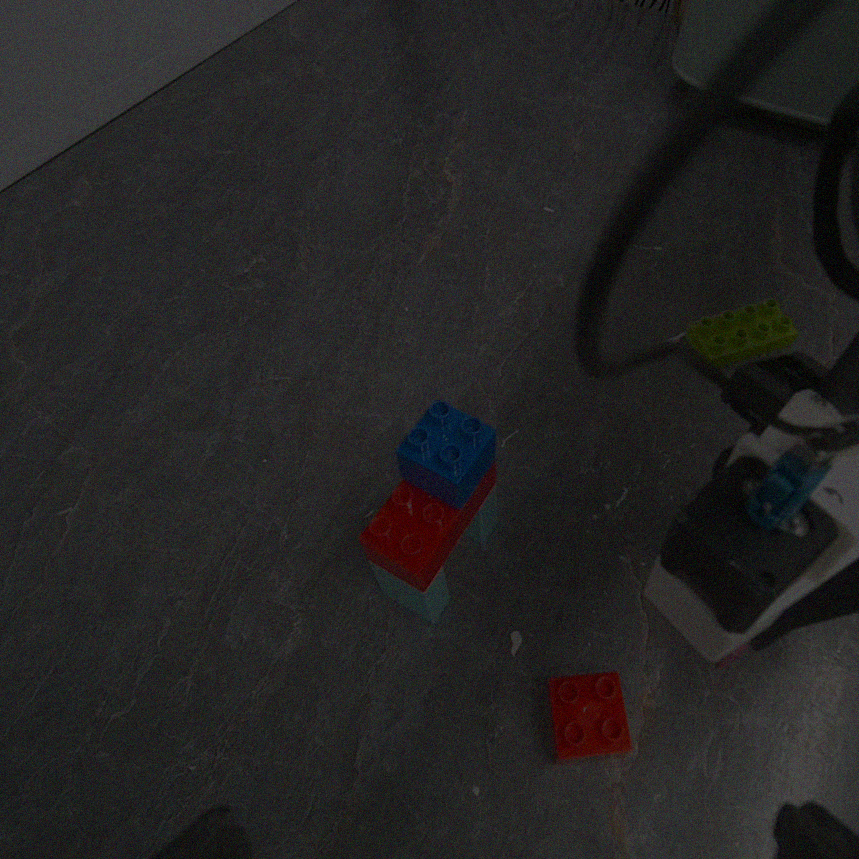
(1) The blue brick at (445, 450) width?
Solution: Close to 3.5 centimeters.
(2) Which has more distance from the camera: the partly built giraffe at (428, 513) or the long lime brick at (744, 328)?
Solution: The long lime brick is further.
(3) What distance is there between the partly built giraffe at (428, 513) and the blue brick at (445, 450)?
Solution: Close to 2.7 centimeters.
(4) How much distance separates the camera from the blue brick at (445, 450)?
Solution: Depth: 23.3 centimeters.
